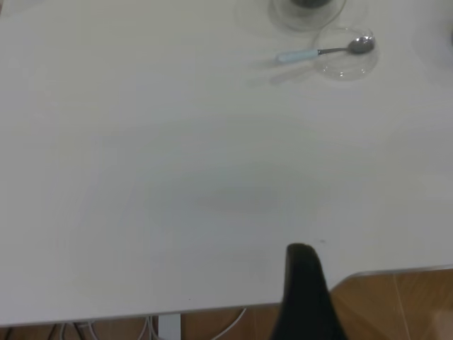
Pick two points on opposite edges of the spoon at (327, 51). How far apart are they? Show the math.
True size ≈ 13.0 cm
Endpoints: (279, 62), (374, 42)
Size in the image = √((374 − 279)² + (62 − 42)²) = 97 px
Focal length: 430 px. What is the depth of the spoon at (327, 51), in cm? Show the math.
Distance from the camera = focal length × true size ÷ size in the image = 430 × 13.0 ÷ 97 = 57.6 cm
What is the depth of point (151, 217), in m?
0.497
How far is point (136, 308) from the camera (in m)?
0.457
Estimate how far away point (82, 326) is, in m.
1.210
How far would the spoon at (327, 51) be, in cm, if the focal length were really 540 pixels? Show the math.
Distance from the camera = focal length × true size ÷ size in the image = 540 × 13.0 ÷ 97 = 72.4 cm
